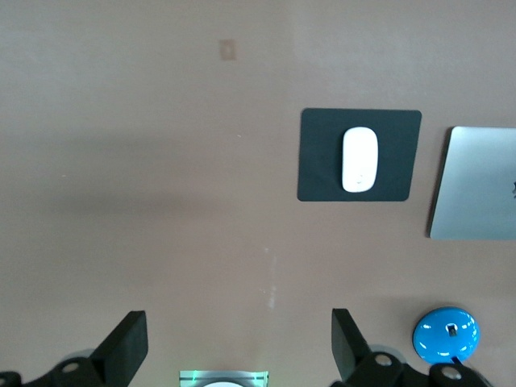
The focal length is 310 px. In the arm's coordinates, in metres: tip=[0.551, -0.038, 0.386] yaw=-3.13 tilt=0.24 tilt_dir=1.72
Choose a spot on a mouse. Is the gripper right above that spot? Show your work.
Mouse: at (359, 140)
Spot straight below the gripper: (245, 160)
Error right in the image ≈ 0.188 m
Error up in the image ≈ 0.030 m
Image right, in the arm's axes = (cos(yaw), sin(yaw)) = (cos(-3.13), sin(-3.13)) = (-1.000, -0.012)
Image up, in the arm's axes = (-sin(yaw), cos(yaw)) = (0.012, -1.000)
Move = error right × image right + error up × image up = 0.188 × (-1.000, -0.012) + 0.030 × (0.012, -1.000) = (-0.188, -0.032) m
Goal = tip + move = (0.551, -0.038) + (-0.188, -0.032) = (0.363, -0.070) m
Length of the move = √((-0.188)² + (-0.032)²) = 0.191 m
Lined up (within 0.02 m)? 0.191 ≥ 0.02, so no
